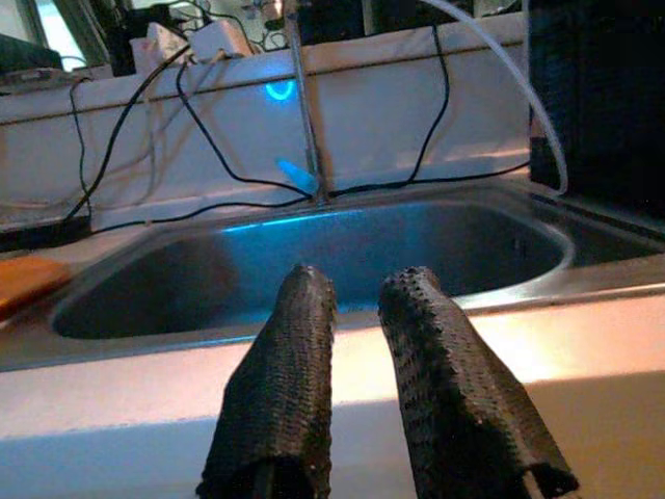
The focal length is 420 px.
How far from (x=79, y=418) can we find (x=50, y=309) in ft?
0.721

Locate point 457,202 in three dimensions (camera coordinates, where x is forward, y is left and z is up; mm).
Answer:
(561, -172, 59)

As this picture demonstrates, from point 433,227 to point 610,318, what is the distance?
0.376m

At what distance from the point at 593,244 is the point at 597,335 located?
156mm

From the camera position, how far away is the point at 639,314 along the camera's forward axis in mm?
215

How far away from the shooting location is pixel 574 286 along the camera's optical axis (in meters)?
0.256

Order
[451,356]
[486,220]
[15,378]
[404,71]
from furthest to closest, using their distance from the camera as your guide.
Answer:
[404,71]
[486,220]
[15,378]
[451,356]

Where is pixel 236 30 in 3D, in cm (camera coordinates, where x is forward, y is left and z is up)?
(62.9, 14.4, 32.8)

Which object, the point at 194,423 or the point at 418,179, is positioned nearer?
the point at 194,423

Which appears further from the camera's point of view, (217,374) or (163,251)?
(163,251)

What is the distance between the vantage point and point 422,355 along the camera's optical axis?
7.2 centimetres

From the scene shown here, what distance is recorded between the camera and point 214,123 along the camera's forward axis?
677 mm

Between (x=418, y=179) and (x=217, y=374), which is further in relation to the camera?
(x=418, y=179)

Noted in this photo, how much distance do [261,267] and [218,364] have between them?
41.3 cm

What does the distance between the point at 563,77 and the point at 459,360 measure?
48.8 cm

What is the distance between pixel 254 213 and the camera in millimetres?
687

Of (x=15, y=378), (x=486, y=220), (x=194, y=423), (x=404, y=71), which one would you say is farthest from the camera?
(x=404, y=71)

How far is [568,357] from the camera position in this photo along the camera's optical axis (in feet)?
0.621

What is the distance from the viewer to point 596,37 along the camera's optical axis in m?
0.390

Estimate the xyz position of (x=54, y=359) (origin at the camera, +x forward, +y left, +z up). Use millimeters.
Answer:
(266, 178, -73)

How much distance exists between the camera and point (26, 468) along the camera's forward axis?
19.9cm

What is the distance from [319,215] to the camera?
0.622m

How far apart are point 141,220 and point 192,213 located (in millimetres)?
92
